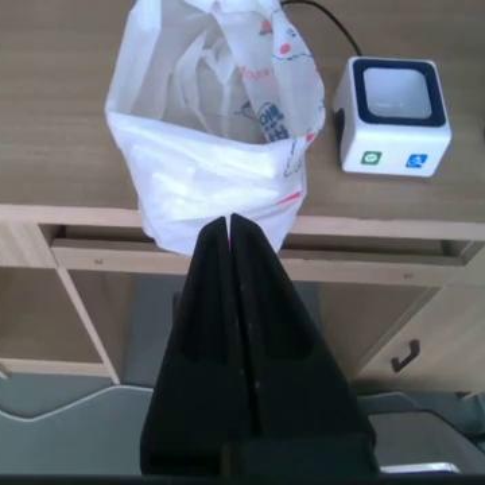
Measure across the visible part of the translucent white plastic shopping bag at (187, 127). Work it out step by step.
Physical size ~ 18.2 cm
Edges: (111, 127), (321, 127)
Apparent size = 321 - 111 = 210 px
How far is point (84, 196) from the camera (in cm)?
46.4
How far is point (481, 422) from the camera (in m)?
1.024
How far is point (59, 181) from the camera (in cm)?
47.7
